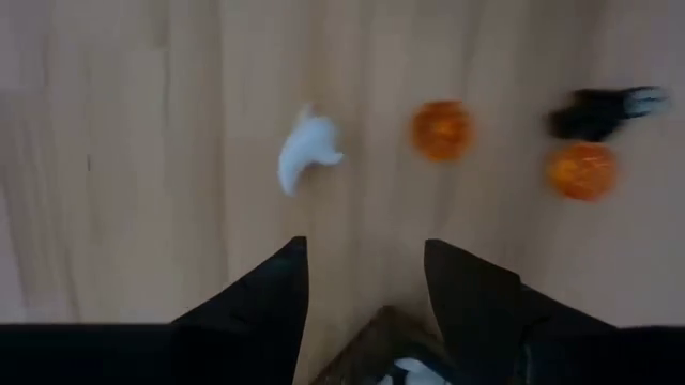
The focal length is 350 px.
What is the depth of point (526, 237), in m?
0.15
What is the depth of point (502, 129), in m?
0.14
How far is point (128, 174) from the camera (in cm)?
14.1
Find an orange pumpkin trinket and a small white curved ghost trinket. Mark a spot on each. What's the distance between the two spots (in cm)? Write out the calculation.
Orange pumpkin trinket: at (441, 124), depth: about 13.2 cm
Small white curved ghost trinket: at (310, 143), depth: about 13.8 cm
Difference in the image plane: about 5.1 cm
Depth difference = 13.8 - 13.2 = 0.6 cm
Total distance = sqrt(difference in the image plane^2 + depth difference^2) = sqrt(5.1^2 + 0.6^2) = 5.1 cm
